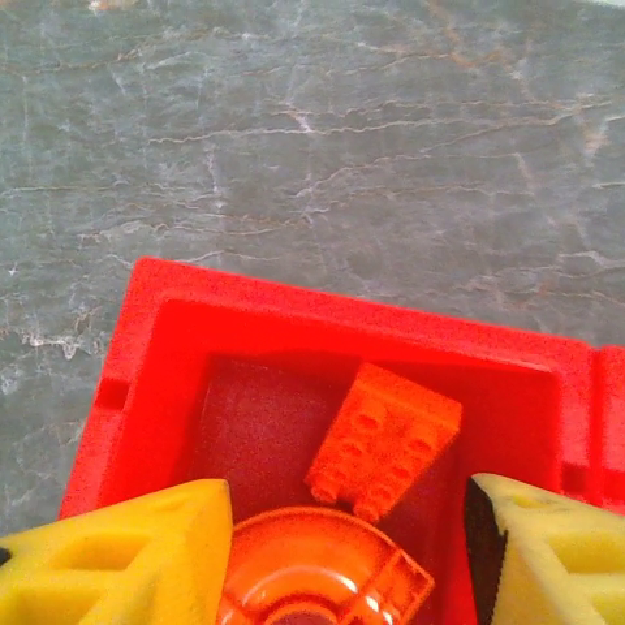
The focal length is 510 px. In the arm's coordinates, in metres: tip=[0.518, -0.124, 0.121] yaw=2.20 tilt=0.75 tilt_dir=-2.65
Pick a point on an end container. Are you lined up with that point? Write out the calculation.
End container: pixel (315, 307)
Where the gripper would land if lowered vertically: (312, 487)
Gap right in the picture: about -0.003 m
Gap up in the picture: about 0.045 m
Picture right, in the arm's axes = (cos(yaw), sin(yaw)) = (cos(2.20), sin(2.20)) = (-0.589, 0.808)
Picture up, in the arm's axes = (-sin(yaw), cos(yaw)) = (-0.808, -0.589)
Move = gap right * picture right + gap up * picture up = -0.003 * (-0.589, 0.808) + 0.045 * (-0.808, -0.589) = (-0.035, -0.029) m
Target = tip + move = (0.518, -0.124) + (-0.035, -0.029) = (0.483, -0.153) m
Distance to move = sqrt((-0.035)^2 + (-0.029)^2) = 0.045 m
Lined up (within 0.02 m)? 0.045 >= 0.02, so no
